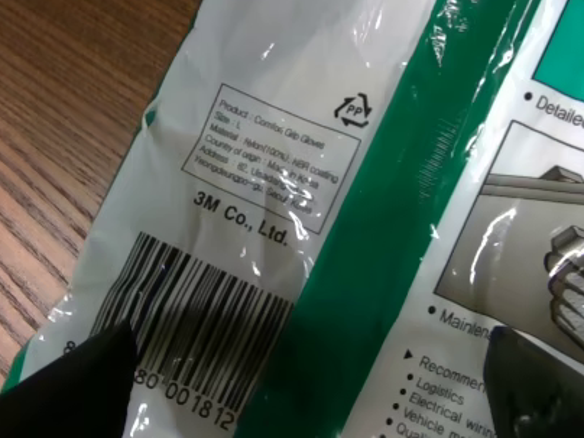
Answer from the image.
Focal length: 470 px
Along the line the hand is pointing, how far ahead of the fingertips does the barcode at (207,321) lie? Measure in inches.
Close to 0.3 inches.
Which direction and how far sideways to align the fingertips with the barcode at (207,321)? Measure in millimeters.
Should be 23 millimeters left.
